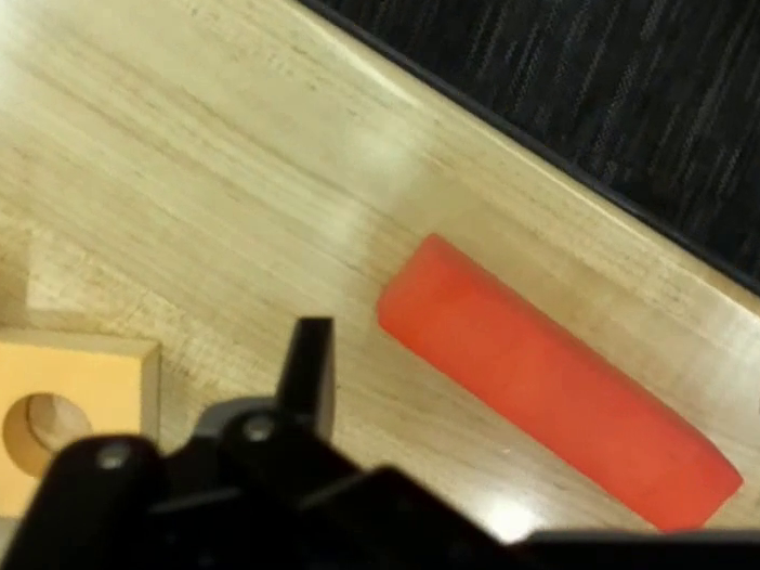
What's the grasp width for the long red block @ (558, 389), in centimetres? 4
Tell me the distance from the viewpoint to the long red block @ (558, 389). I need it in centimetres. 30
